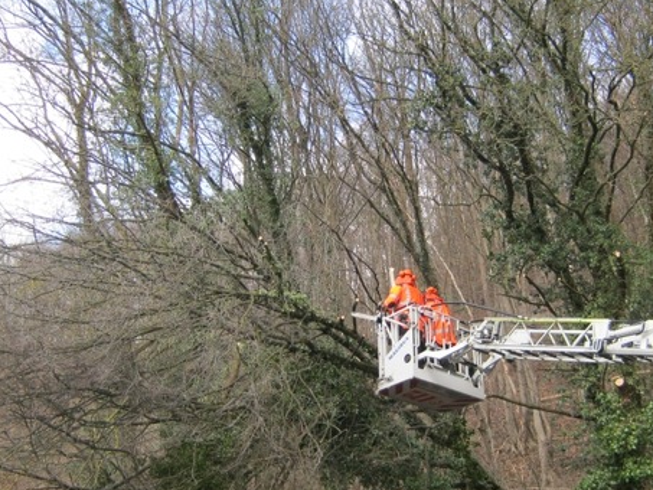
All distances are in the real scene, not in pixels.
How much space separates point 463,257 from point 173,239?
1615 centimetres

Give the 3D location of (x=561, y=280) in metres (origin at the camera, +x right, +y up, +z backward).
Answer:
(4.02, -0.60, -15.86)

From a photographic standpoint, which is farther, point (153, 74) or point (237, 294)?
point (153, 74)

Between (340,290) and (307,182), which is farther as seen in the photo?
(307,182)

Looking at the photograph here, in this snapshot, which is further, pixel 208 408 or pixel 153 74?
pixel 153 74

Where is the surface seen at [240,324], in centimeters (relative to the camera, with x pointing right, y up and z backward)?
(-111, -103, -1208)

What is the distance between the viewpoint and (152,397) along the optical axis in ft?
40.5

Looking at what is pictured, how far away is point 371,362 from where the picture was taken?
1403 centimetres

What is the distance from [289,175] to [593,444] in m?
7.85

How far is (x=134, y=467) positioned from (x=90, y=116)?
7.06 metres

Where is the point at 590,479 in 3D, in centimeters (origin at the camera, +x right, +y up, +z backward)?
(419, -372, -1461)

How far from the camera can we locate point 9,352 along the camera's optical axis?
1179 centimetres

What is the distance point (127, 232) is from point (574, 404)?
803 cm

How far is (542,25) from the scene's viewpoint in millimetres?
15510

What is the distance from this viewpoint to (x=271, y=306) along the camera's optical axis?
12.8 m

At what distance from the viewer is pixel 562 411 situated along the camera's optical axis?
623 inches

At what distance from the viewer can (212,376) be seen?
12.5 metres

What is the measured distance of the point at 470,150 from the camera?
15.7 metres

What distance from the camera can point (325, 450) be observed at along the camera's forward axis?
524 inches

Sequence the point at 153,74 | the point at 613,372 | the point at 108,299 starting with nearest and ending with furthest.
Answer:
the point at 108,299
the point at 613,372
the point at 153,74

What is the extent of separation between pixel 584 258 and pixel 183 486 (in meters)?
7.49

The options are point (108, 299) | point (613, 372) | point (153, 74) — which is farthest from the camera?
point (153, 74)

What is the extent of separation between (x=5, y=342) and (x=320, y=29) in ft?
34.2
